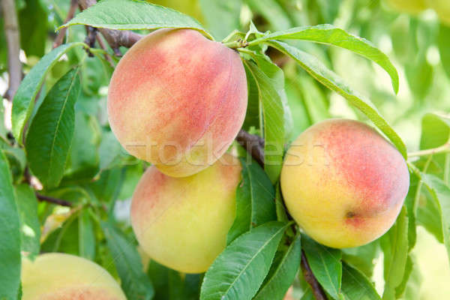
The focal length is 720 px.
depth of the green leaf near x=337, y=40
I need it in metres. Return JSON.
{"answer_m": 0.366}

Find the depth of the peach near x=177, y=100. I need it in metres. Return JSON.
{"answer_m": 0.357}

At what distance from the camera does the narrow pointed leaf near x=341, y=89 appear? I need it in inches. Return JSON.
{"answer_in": 14.3}

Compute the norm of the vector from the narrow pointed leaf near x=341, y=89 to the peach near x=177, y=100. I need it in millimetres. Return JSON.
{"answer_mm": 83}

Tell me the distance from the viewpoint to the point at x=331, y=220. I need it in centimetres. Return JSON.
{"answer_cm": 39.8}

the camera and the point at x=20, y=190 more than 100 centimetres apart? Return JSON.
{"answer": false}

